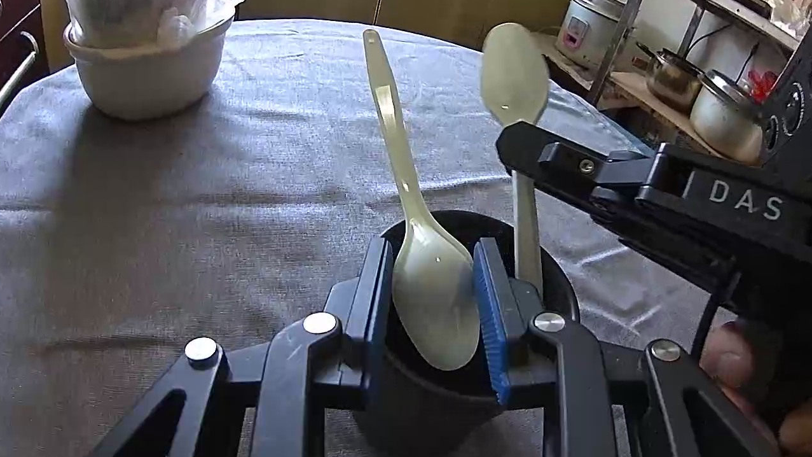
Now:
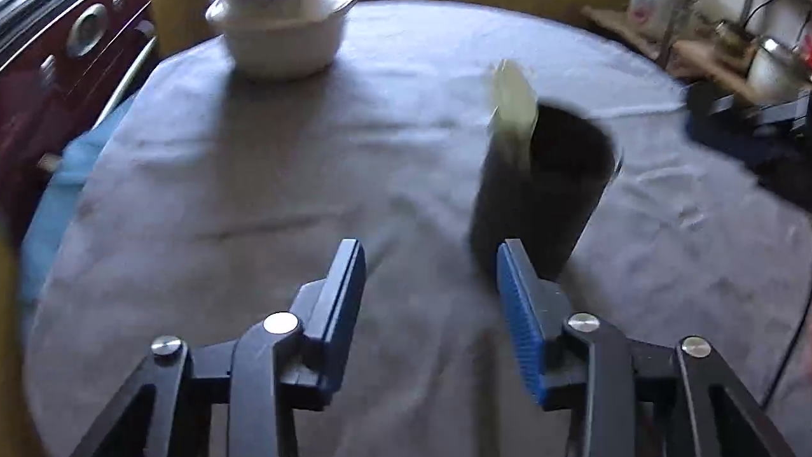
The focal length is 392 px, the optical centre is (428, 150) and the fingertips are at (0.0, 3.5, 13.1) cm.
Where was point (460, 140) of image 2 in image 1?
[345, 219]
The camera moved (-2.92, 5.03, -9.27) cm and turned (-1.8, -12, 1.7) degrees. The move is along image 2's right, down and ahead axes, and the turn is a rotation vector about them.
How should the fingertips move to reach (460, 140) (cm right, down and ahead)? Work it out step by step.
Same point in image 1: (345, 219)
Lens distortion: small
Without the rotation = (345, 219) rotated by (1.8, 12, -1.7) degrees = (430, 206)
Shift in y = 206 - 140 = 66 px
Pixels from centre = 206 - 150 = 56 px
Depth = (focal length * move down - pixels from centre * move ahead) / shift = (392 * 5.03 - 56 * (-9.27)) / 66 = (1971.76 - (-519.12)) / 66 = 2490.88 / 66 = 37.7 cm
Right of the camera = (x - centre x) * depth / focal length = (460 - 428) * 37.7 / 392 = 3.1 cm
Down from the camera = (y - centre y) * depth / focal length = (140 - 150) * 37.7 / 392 = -1.0 cm
Offset = (right, down, depth) - fingertips = (3.1, -1.0, 37.7) - (0.0, 3.5, 13.1) = (3.1, -4.5, 24.6) cm
Would closing now pinch that exact spot? no
